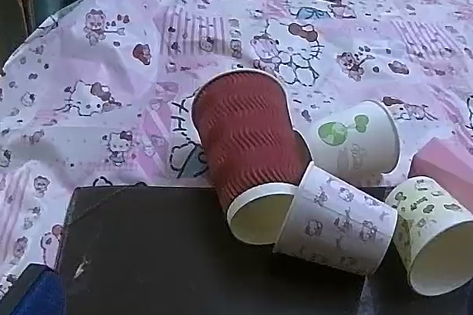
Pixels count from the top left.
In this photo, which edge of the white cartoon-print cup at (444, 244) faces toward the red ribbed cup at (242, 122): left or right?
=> left
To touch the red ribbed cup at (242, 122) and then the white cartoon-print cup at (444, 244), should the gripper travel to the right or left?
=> right
